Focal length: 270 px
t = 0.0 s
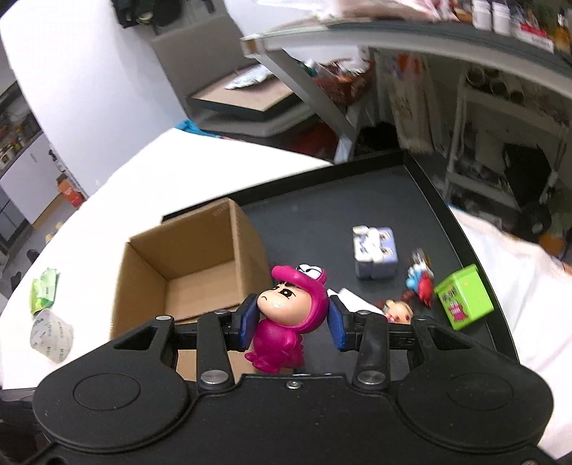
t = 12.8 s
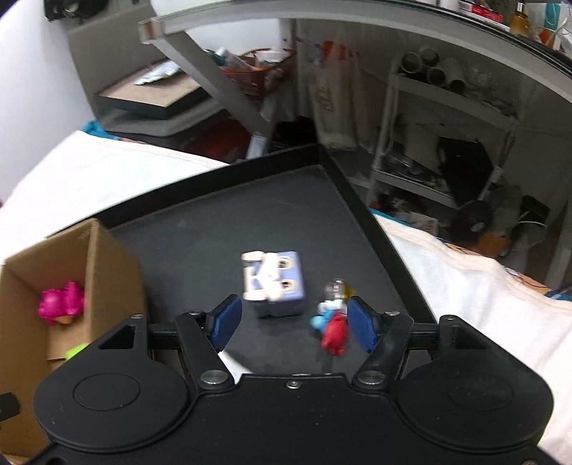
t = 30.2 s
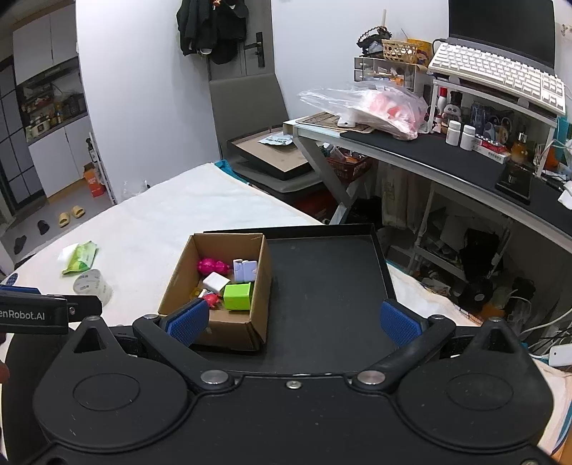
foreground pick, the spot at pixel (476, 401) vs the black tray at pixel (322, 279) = spot at pixel (476, 401)
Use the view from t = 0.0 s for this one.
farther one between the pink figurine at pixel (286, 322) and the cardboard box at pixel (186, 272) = cardboard box
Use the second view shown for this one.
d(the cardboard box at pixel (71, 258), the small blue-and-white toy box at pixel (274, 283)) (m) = 0.19
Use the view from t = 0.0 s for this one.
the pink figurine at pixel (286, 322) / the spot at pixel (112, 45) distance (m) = 1.81
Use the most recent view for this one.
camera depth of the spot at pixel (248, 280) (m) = 0.46
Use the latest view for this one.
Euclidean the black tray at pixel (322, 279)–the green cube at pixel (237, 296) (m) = 0.18
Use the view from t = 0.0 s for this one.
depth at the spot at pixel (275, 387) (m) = 0.05
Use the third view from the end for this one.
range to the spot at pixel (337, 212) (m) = 0.36
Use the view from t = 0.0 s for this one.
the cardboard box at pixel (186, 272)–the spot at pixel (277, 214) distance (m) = 0.15
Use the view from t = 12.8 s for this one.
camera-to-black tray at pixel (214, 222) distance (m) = 0.29
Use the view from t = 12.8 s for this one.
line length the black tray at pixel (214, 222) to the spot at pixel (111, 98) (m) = 0.58
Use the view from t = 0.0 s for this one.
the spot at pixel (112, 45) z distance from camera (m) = 0.99
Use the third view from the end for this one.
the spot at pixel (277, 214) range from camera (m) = 0.39
